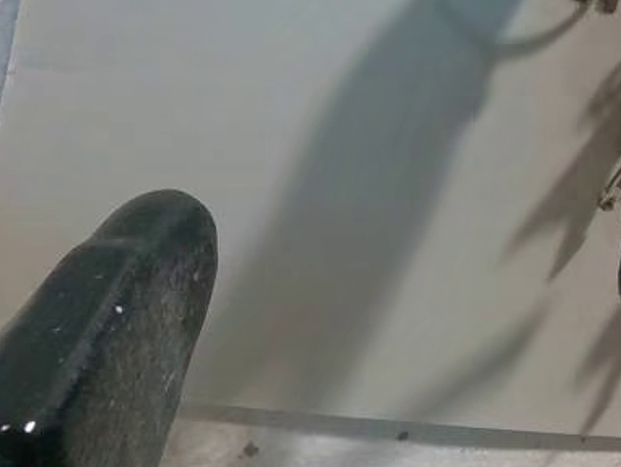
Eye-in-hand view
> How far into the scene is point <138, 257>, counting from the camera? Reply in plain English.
I'd say 0.077 metres.
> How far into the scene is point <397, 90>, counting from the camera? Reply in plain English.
I'd say 0.171 metres.
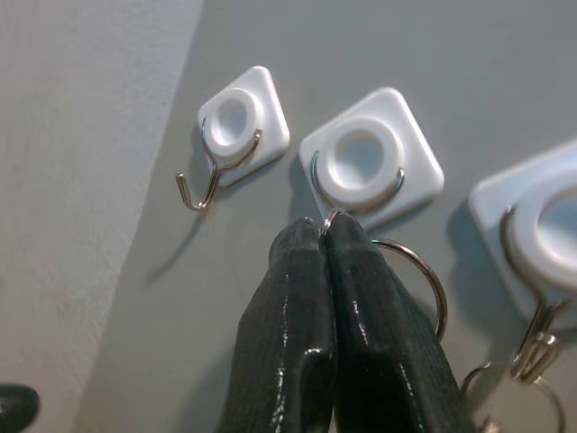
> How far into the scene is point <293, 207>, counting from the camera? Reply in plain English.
I'd say 0.143 metres.
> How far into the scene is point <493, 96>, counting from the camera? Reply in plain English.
I'd say 0.107 metres.
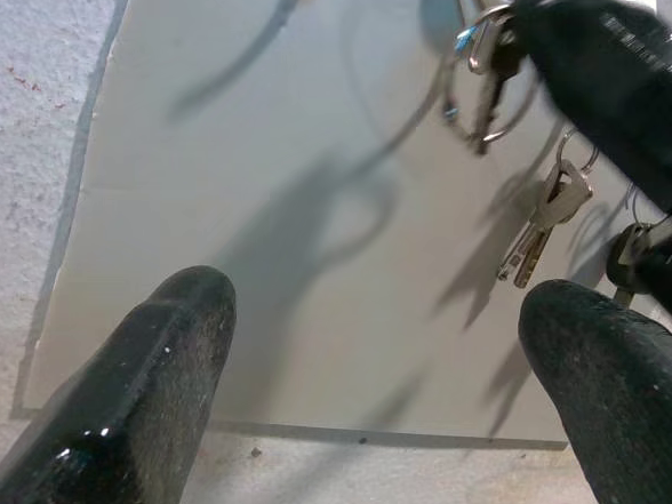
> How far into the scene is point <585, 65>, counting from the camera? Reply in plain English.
I'd say 0.108 metres.
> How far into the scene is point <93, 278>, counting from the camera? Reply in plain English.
I'd say 0.153 metres.
